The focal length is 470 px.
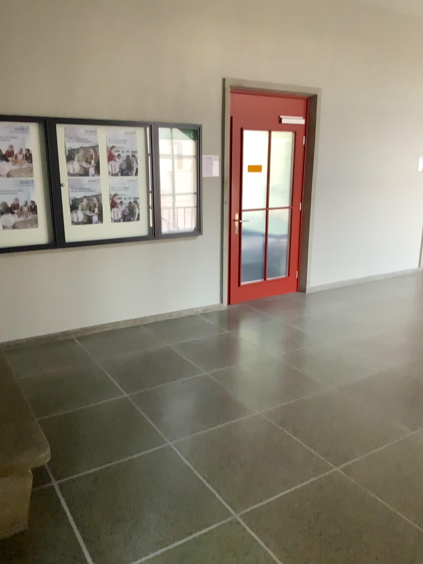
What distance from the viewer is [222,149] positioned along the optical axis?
500 cm

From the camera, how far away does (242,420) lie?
2996 millimetres

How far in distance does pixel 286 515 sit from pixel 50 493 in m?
1.17

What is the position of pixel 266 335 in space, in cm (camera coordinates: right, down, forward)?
(54, 57, 449)

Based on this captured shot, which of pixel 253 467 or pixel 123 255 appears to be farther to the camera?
pixel 123 255

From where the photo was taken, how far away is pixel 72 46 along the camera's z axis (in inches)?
157

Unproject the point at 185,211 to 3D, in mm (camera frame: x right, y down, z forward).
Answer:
(-268, -676, 4918)

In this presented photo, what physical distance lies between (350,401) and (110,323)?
8.11 ft

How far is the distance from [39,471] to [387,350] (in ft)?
9.84

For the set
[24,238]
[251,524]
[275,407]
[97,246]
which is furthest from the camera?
[97,246]

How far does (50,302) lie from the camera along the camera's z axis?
4.34 meters

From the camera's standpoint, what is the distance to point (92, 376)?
3.60 m

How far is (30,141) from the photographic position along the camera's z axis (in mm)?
3951

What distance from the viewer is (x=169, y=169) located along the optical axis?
470cm

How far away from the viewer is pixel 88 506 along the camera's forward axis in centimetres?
224

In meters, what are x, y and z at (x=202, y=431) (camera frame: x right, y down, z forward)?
(-0.05, 0.96, 2.87)

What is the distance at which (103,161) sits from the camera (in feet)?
14.2

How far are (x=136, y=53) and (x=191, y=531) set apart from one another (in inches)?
154

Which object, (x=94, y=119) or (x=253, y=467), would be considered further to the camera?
(x=94, y=119)

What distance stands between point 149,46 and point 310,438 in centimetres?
365

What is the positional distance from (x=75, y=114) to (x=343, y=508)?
12.0ft

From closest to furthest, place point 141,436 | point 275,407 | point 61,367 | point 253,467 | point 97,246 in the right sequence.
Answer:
point 253,467
point 141,436
point 275,407
point 61,367
point 97,246
